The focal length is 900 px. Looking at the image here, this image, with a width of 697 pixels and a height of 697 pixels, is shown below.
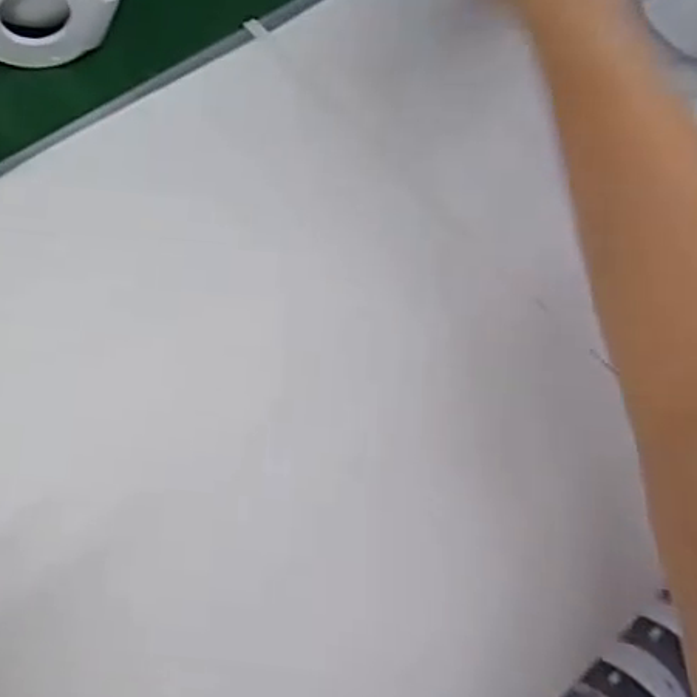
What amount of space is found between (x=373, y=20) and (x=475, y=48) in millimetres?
70

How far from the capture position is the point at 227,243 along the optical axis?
0.623 m

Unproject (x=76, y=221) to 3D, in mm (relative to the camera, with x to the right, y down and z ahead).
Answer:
(-185, -86, 593)

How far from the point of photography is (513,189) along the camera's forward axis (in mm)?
589

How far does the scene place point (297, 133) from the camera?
611 mm

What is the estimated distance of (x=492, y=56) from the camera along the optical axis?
580 mm

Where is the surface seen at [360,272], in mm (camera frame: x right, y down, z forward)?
(6, -53, 623)

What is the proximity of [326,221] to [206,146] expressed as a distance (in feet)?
0.320

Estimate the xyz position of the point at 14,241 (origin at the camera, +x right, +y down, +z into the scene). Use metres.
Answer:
(-0.224, -0.070, 0.577)

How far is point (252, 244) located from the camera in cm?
62.5

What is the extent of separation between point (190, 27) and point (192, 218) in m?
0.266

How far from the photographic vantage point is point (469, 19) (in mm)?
584

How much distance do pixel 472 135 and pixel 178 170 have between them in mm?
194

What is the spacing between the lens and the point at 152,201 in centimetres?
60.5

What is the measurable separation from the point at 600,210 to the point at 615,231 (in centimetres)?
1.3

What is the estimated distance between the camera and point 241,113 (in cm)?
60.6

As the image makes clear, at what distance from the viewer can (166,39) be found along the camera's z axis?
30.67 inches
